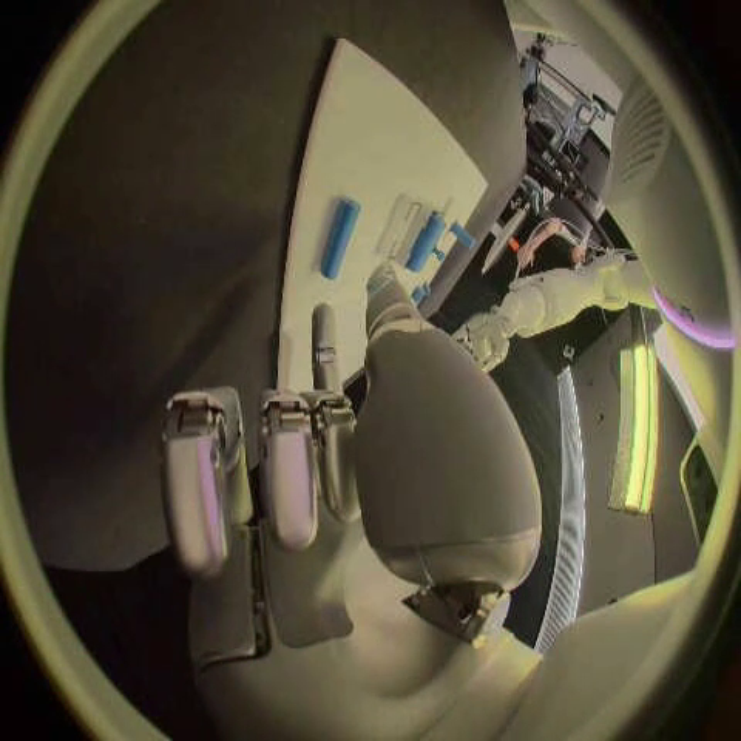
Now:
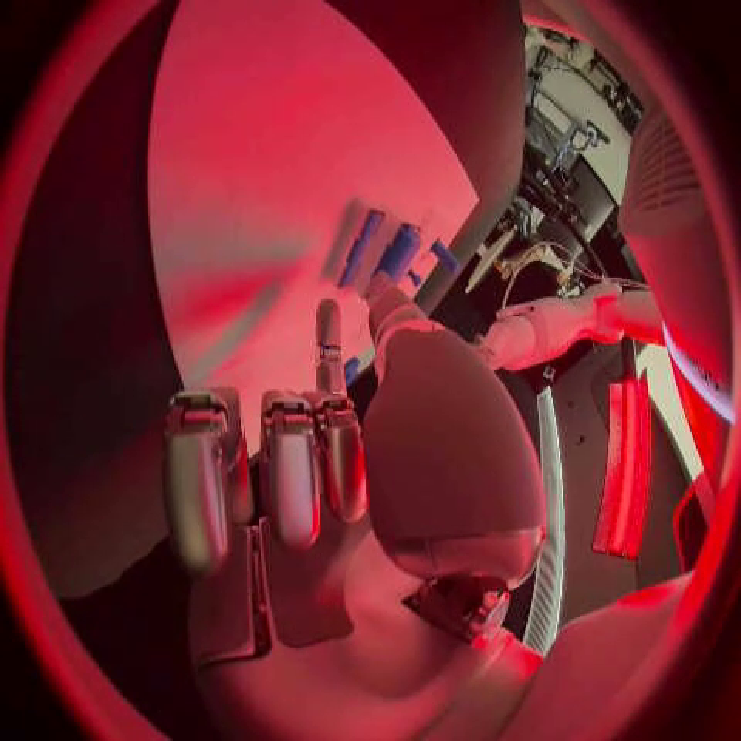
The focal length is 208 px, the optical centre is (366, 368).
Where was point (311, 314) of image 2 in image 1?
[365, 278]
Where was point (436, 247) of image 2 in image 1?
[454, 228]
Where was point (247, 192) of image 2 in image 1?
[346, 189]
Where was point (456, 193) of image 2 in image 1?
[465, 180]
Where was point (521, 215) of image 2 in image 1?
[533, 193]
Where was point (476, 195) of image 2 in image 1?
[484, 180]
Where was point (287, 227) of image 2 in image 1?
[362, 213]
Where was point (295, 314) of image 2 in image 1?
[356, 277]
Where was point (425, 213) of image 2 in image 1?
[446, 198]
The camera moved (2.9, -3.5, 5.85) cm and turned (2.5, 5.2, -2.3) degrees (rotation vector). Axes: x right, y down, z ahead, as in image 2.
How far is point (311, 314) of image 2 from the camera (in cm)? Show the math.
Same point in image 1: (365, 278)
Lens distortion: too large to triangulate
Depth: about 17.3 cm
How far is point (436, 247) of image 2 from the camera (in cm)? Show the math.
Same point in image 1: (454, 228)
Lens distortion: too large to triangulate
Depth: about 24.8 cm
